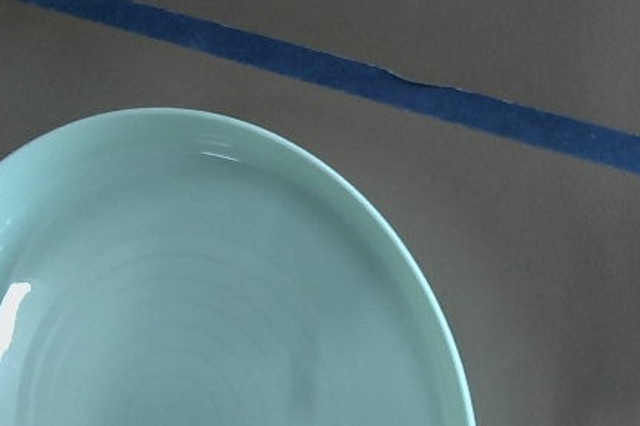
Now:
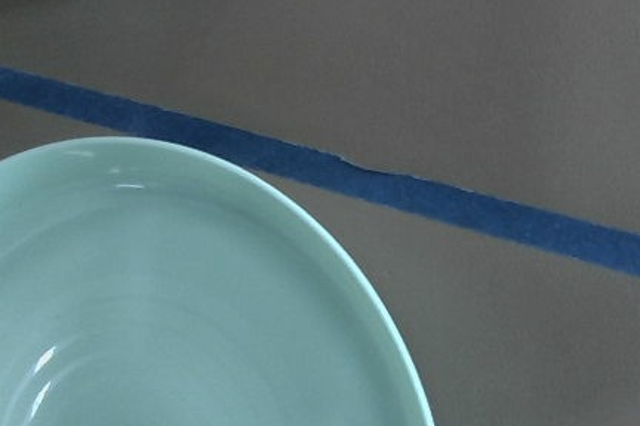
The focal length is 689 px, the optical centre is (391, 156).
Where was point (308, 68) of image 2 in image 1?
out of view
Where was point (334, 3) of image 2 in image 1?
out of view
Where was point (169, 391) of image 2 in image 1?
[223, 283]
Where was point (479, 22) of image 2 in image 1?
out of view
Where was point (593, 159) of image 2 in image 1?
[631, 73]
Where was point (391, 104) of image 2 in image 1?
[439, 21]
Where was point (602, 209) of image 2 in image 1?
[637, 120]
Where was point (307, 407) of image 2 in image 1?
[351, 300]
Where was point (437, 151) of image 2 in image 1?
[481, 65]
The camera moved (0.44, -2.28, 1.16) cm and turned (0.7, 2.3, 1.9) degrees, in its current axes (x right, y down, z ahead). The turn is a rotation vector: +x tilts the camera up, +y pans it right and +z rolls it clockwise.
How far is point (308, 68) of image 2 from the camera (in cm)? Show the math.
Same point in image 1: out of view, so can't triangulate
Depth ≈ 19.5 cm
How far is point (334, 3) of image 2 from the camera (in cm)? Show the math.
Same point in image 1: out of view, so can't triangulate
Depth ≈ 19.5 cm
